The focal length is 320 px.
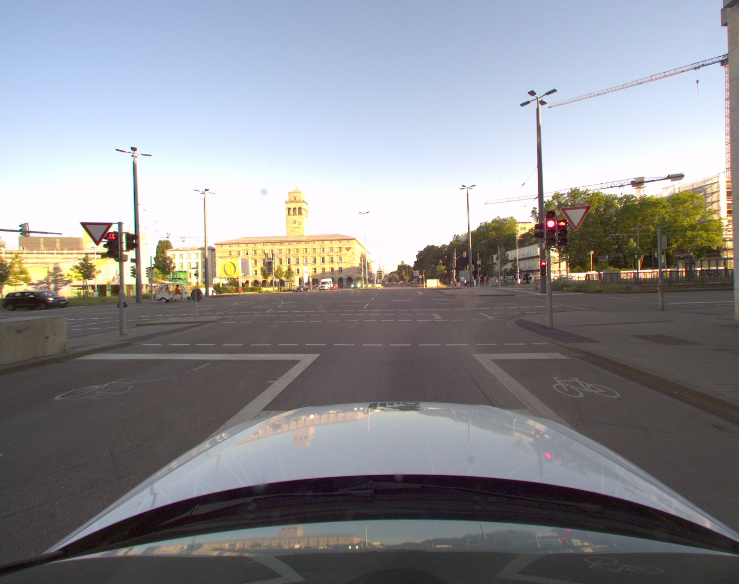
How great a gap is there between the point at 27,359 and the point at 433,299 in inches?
782

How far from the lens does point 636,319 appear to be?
1021cm

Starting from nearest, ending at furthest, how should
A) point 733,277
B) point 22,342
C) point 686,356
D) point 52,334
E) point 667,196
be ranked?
point 686,356 < point 22,342 < point 52,334 < point 733,277 < point 667,196

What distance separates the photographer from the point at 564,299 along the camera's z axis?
18567 mm

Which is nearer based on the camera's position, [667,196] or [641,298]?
[641,298]

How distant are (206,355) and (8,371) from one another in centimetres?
296

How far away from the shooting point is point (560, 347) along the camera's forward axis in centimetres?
698

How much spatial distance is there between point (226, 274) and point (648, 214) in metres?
92.9

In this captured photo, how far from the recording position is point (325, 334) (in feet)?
31.1

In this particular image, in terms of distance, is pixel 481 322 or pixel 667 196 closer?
pixel 481 322

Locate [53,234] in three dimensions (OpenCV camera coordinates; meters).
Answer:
(-22.48, -4.10, 24.17)

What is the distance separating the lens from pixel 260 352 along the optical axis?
7.24 meters

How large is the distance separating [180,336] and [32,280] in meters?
72.7

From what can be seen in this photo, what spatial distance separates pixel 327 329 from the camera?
34.4ft

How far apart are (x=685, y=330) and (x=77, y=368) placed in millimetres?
13865

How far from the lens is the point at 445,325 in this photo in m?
10.8

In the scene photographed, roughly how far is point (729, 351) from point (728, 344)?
0.75 m

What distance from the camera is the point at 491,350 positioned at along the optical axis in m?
6.95

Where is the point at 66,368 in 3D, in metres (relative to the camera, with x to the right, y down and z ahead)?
(-5.60, 1.38, 6.33)

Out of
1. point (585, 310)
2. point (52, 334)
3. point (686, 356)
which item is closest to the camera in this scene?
point (686, 356)

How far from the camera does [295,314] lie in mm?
15182

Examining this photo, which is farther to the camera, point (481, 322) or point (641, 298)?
point (641, 298)

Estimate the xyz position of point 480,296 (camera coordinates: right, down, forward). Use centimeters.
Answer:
(831, 36, 2312)
